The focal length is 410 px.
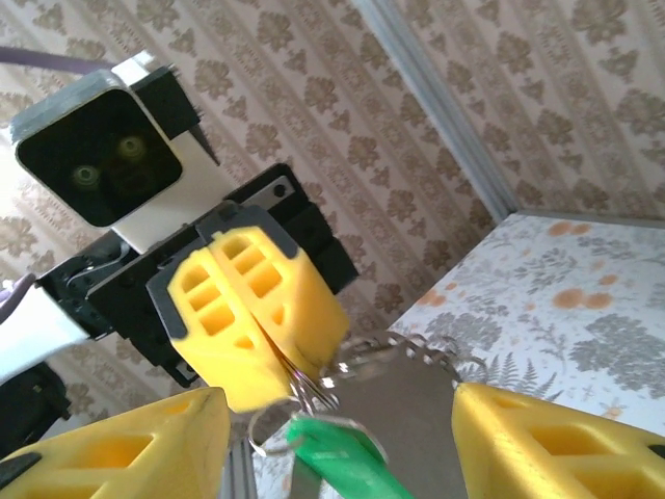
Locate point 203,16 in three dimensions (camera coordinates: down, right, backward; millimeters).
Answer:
(-399, -227, -689)

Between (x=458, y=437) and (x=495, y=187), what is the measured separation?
0.854m

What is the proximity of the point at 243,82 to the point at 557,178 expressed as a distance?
58.6 cm

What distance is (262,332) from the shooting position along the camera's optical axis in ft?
0.390

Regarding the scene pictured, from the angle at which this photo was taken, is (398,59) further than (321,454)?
Yes

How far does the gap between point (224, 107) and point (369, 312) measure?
0.491 meters

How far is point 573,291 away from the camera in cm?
56.8

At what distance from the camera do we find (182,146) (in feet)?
0.558

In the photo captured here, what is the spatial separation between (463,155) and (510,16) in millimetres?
316

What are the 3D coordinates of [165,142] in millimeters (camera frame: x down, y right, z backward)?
(-40, -64, -153)

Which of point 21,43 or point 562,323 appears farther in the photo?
point 21,43

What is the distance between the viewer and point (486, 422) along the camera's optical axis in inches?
2.95

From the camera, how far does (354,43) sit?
0.767 meters

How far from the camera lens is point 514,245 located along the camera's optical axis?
74.5cm

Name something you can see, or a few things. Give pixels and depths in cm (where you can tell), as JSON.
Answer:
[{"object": "green-headed key", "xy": [338, 457], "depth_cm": 10.8}, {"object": "thin silver wire ring", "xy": [303, 383]}]

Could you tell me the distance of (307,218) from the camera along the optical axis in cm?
19.2

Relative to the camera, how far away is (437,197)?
86.3cm

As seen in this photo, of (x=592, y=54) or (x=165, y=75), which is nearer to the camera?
(x=165, y=75)
